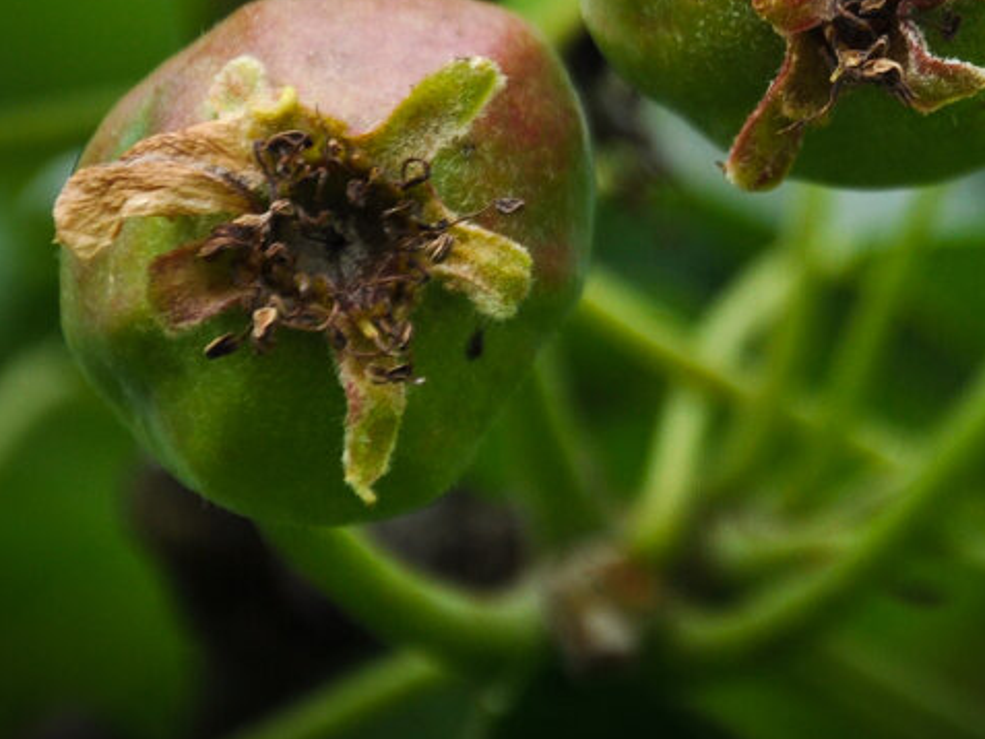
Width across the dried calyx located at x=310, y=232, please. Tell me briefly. It's about 1.7 centimetres across.
